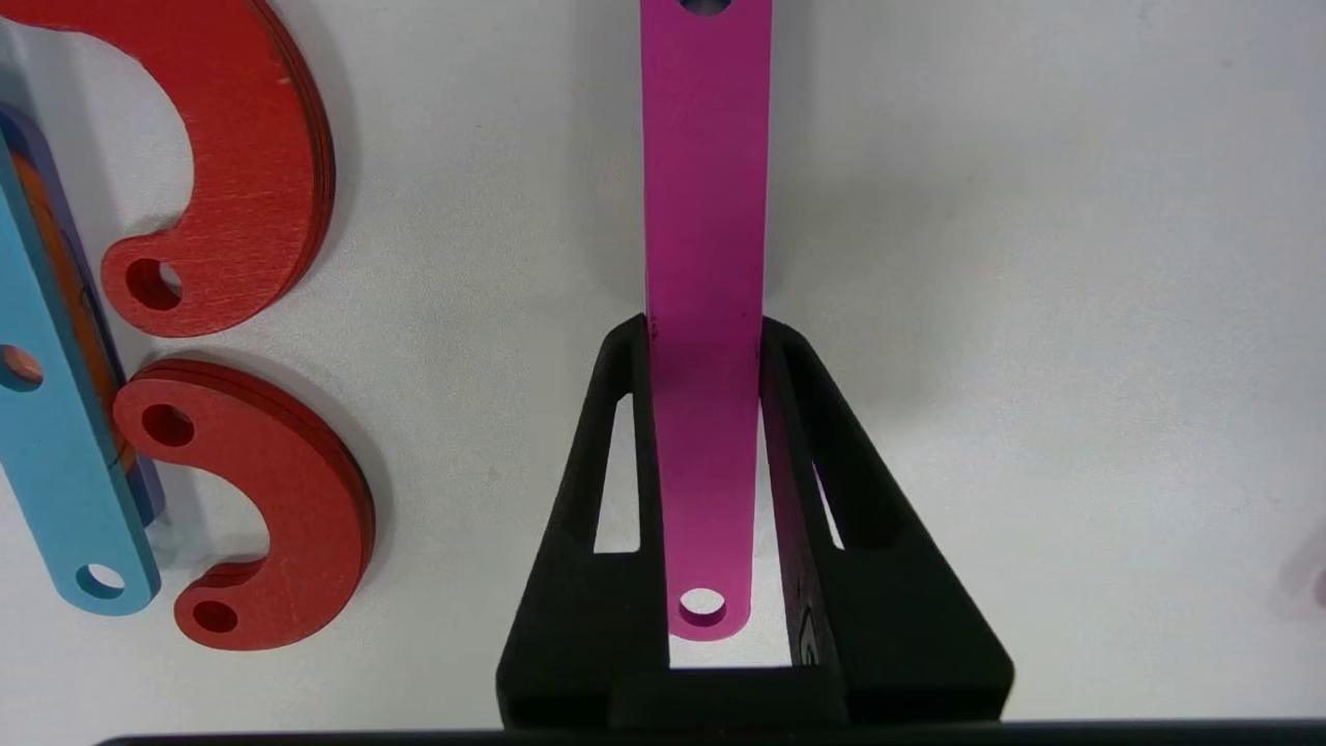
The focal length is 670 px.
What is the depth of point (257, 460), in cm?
13.4
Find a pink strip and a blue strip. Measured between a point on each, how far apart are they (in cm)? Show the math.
Pink strip: at (704, 207), depth ≈ 10.3 cm
Blue strip: at (52, 446), depth ≈ 12.8 cm
Difference in the image plane ≈ 13.1 cm
Depth difference = 12.8 - 10.3 = 2.5 cm
Total distance = √(difference in the image plane² + depth difference²) = √(13.1² + 2.5²) = 13.3 cm
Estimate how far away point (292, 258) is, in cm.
11.8
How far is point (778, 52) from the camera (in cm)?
11.2
